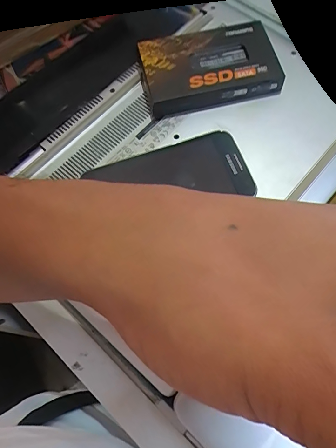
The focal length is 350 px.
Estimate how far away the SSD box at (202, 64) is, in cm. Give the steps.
Edge pixels: (141, 83), (276, 54)
True span ≈ 11.9 cm
Apparent span = √((276 − 141)² + (83 − 54)²) = 138 px
Distance from the camera = focal length × true span / apparent span = 350 × 11.9 / 138 = 30.2 cm
